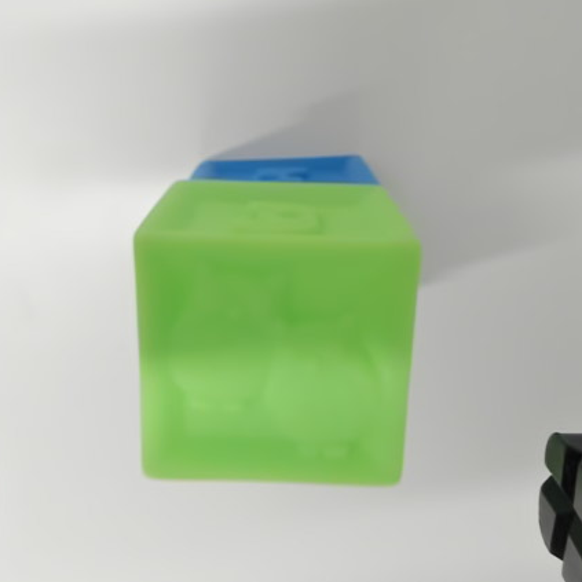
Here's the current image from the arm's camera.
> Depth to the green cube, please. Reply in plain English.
About 13.4 centimeters from the camera.
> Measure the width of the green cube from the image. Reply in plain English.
Roughly 5.3 centimeters.
